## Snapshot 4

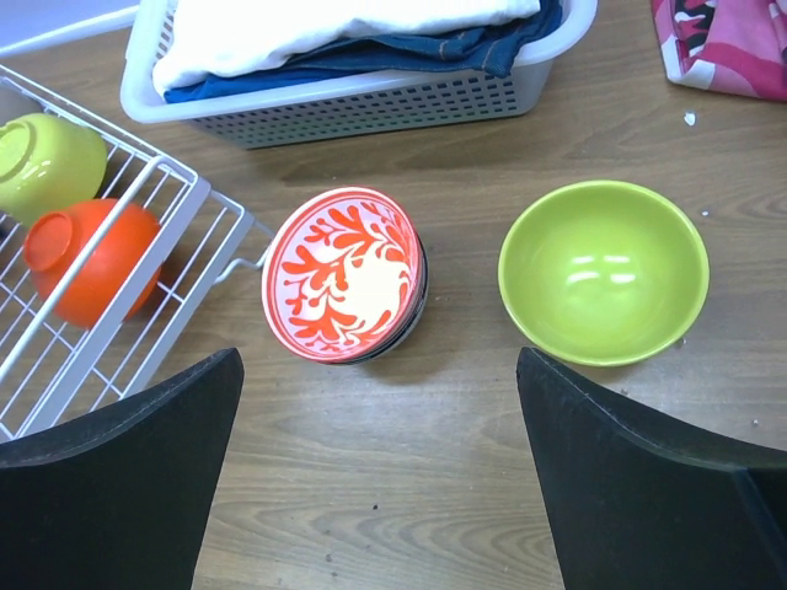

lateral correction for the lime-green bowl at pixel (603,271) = right
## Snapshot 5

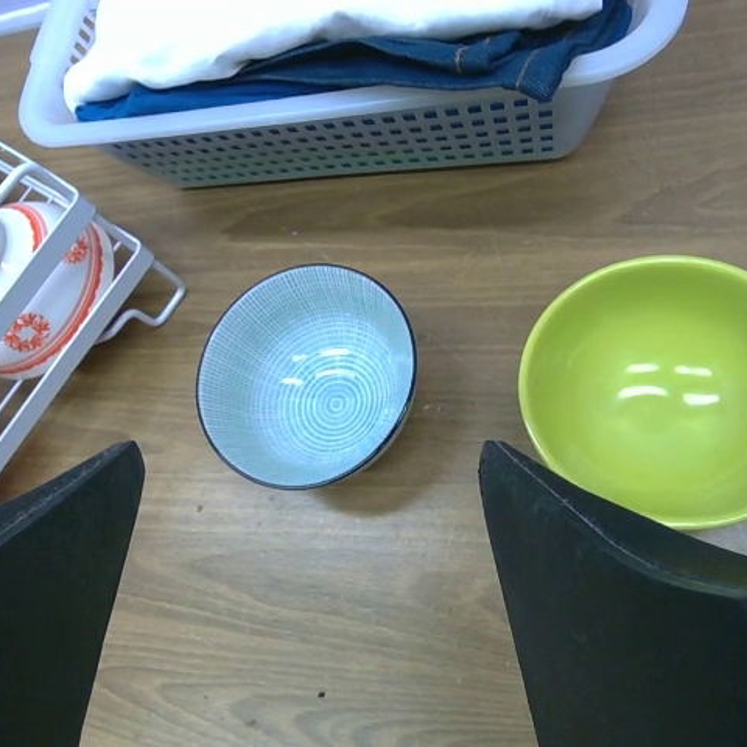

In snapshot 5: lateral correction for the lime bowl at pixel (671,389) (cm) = right: 16
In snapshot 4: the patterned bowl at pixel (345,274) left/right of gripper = left
